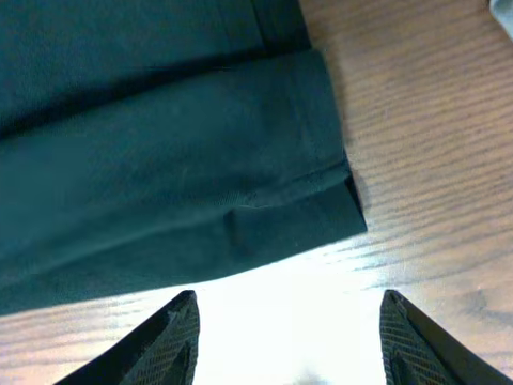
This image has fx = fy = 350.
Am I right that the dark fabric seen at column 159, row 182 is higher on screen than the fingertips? yes
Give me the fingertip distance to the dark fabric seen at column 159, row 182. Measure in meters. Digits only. 0.109
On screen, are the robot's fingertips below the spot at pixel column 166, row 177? yes
